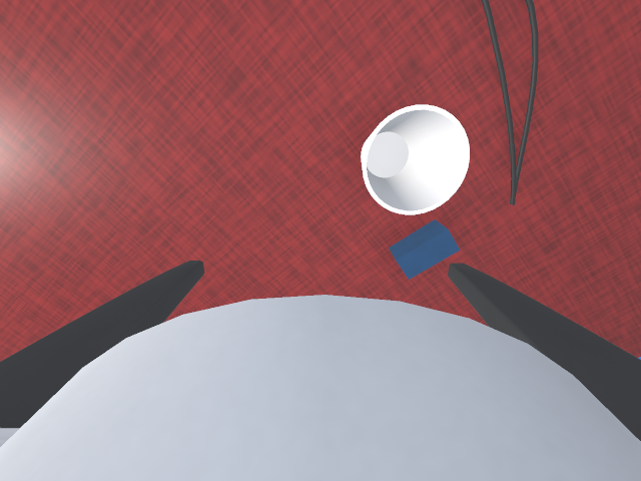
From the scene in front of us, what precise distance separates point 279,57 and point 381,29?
9.2 centimetres

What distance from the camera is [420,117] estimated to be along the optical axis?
19.2 cm

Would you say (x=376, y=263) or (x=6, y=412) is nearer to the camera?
(x=6, y=412)

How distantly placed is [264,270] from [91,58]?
0.843ft

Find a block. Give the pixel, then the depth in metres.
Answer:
[424, 249], 0.272 metres

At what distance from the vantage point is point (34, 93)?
262 millimetres

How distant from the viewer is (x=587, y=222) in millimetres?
295

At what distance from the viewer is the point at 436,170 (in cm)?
21.6

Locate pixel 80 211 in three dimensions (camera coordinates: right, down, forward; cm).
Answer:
(-26.4, -3.1, 30.2)

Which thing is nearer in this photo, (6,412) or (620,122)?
(6,412)

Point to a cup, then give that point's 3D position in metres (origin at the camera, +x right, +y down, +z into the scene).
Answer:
[415,159], at (0.088, -0.075, 0.255)

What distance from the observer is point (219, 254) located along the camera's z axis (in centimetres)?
31.6

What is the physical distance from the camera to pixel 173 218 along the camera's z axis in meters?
0.303

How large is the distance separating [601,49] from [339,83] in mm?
231

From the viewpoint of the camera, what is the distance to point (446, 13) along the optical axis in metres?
0.234

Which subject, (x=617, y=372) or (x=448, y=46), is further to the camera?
(x=448, y=46)

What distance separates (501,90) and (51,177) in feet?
1.501

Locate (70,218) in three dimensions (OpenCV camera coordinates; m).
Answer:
(-0.278, -0.024, 0.305)

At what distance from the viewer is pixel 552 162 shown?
0.899 ft
